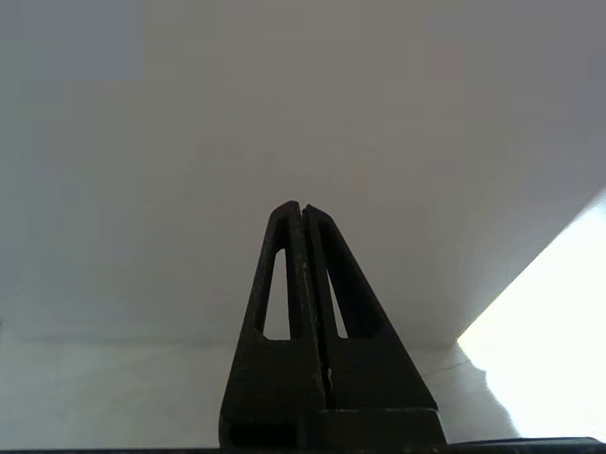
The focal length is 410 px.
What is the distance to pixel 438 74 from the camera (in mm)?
356

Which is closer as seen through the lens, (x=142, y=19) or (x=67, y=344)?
(x=142, y=19)

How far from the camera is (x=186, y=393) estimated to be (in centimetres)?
75.7

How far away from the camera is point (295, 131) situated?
391 millimetres

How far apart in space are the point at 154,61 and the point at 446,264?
0.474m

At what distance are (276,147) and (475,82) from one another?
183mm

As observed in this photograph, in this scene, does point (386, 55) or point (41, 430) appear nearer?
point (386, 55)

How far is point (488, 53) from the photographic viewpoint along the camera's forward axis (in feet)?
1.131

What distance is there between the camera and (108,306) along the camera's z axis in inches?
26.07

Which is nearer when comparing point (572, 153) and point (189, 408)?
point (572, 153)

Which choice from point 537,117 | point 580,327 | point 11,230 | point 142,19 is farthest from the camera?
point 580,327

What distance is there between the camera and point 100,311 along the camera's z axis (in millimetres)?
680

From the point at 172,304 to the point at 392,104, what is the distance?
48.0 cm

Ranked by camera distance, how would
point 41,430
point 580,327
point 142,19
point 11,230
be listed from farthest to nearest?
point 580,327
point 41,430
point 11,230
point 142,19

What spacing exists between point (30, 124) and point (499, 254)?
23.41 inches

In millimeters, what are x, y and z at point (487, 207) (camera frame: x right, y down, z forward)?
(217, -23, 510)

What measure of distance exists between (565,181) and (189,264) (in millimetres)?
471

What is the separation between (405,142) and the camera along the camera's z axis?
415mm

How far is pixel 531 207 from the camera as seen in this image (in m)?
0.517

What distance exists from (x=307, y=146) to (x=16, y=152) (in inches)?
11.35

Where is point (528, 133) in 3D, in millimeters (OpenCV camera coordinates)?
(218, -91, 420)

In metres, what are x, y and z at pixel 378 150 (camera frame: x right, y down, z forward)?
(0.074, -0.077, 0.420)

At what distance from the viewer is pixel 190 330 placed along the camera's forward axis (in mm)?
760
